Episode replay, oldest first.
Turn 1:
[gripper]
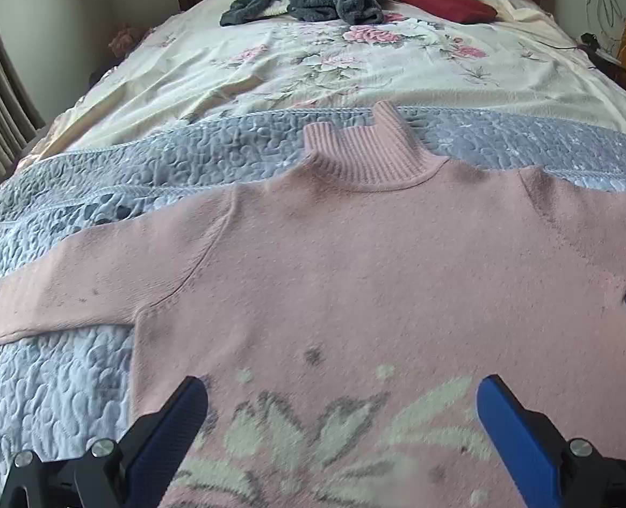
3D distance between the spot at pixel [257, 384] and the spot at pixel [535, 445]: 8 in
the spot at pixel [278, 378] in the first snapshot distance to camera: 9 in
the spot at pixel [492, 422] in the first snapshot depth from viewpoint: 3 in
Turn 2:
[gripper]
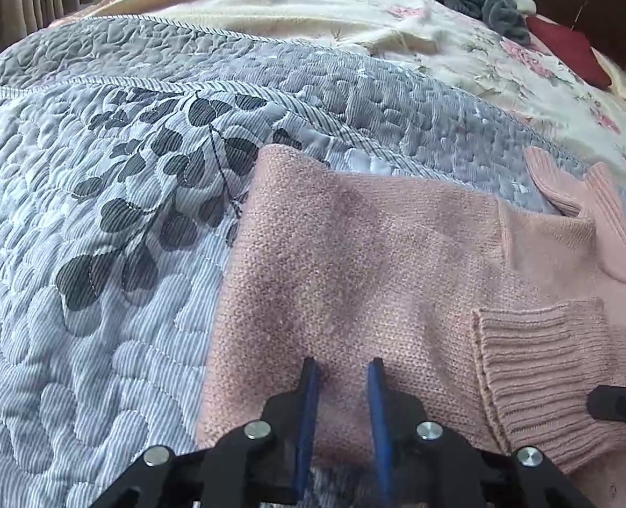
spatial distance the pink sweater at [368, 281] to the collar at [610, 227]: 13 in
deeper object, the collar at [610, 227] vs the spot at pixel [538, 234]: the collar at [610, 227]
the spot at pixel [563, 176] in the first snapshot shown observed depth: 13 in
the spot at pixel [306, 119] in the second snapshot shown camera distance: 8 in
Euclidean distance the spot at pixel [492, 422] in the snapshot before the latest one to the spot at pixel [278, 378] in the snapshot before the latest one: 7 in
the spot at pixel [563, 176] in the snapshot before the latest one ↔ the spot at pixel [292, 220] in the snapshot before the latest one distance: 14 in
